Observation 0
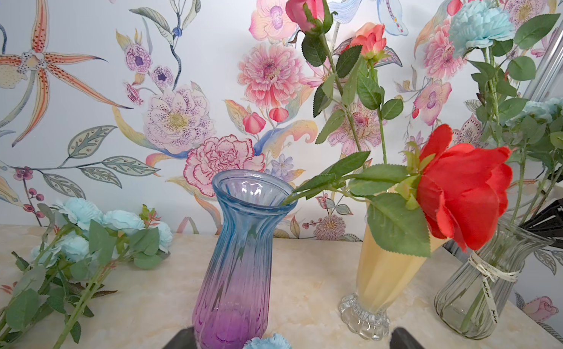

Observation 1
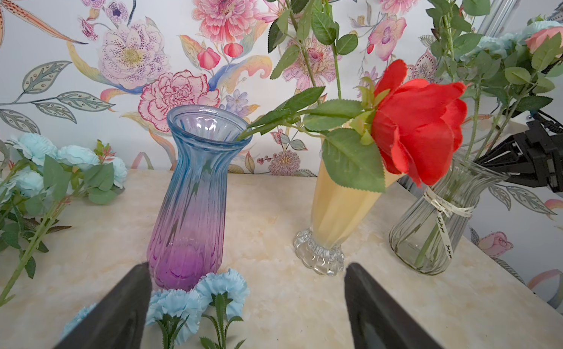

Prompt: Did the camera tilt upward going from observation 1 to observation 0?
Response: yes

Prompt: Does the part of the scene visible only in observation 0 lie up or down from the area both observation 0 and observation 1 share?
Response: up

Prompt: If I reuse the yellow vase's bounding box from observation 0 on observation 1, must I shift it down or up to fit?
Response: up

